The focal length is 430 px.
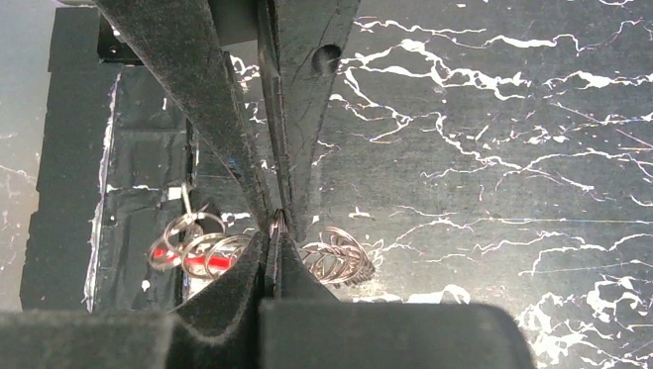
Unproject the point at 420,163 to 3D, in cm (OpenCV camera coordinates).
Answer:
(7.6, -1.7, 36.0)

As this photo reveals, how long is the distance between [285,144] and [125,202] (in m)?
0.254

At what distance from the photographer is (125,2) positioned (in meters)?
0.077

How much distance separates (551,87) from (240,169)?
350 mm

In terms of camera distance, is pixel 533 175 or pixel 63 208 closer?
pixel 63 208

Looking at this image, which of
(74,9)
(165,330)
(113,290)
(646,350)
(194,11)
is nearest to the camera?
(165,330)

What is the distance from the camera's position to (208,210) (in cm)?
33.4

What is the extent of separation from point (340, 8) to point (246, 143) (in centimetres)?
4.7

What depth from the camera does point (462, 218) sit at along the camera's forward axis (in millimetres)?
352

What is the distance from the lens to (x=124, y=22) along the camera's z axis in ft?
0.266

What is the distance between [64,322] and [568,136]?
1.366 ft

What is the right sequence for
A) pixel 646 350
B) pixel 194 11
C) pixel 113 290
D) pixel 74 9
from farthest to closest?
1. pixel 74 9
2. pixel 646 350
3. pixel 113 290
4. pixel 194 11

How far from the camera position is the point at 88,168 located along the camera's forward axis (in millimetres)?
333

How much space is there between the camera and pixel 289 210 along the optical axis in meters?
0.147

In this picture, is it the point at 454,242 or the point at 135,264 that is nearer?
the point at 135,264

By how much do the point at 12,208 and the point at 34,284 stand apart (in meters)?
0.065

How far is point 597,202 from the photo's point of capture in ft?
1.200

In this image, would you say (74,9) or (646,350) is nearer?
(646,350)

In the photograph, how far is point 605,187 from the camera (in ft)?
1.212

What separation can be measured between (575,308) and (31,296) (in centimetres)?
41.5

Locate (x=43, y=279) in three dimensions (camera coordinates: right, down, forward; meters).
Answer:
(-0.216, 0.072, 0.308)

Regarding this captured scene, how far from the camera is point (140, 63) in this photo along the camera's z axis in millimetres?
360

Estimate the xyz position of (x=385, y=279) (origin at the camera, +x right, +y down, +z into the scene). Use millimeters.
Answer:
(45, 73, 334)
